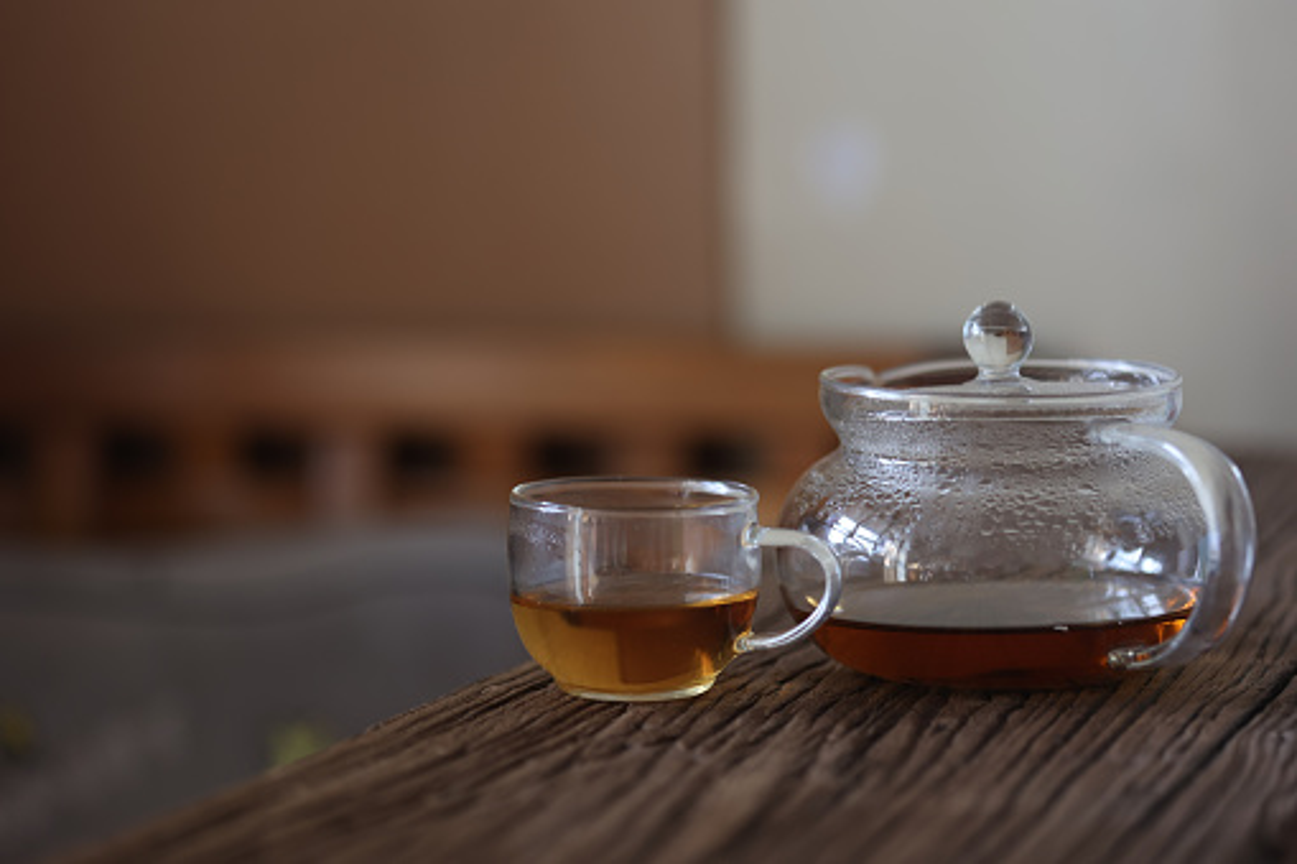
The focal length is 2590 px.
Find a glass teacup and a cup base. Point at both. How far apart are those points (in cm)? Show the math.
Glass teacup: at (645, 582), depth ≈ 75.0 cm
Cup base: at (638, 697), depth ≈ 75.6 cm
Offset across the image ≈ 3.4 cm
Depth offset = 75.6 − 75.0 = 0.6 cm
Total distance = √(offset across the image² + depth offset²) = √(3.4² + 0.6²) = 3.5 cm
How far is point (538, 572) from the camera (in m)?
0.761
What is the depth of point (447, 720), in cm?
74.0
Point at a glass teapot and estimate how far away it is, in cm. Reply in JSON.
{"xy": [1020, 518], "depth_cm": 75.6}
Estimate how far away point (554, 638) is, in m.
0.752
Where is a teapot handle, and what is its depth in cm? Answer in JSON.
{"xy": [1214, 544], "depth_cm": 77.3}
